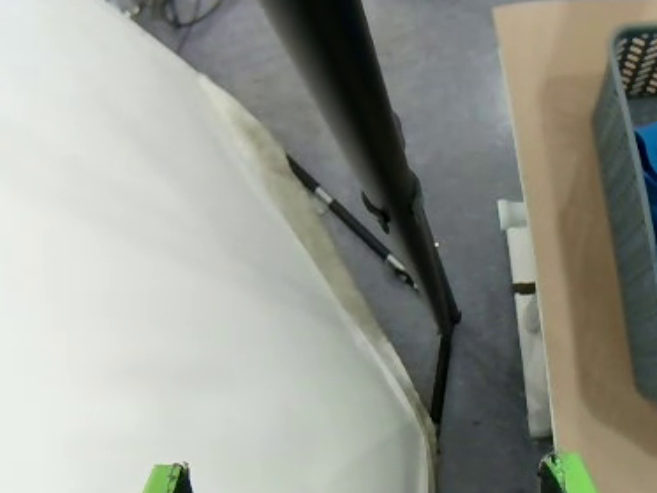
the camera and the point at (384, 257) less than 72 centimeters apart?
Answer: nope
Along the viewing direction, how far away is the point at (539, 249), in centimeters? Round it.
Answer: 54
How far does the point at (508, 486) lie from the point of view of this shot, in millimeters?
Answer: 1320
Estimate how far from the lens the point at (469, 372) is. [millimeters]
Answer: 1385
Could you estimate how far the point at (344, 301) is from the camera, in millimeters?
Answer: 1429
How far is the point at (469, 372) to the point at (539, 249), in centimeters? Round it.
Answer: 90
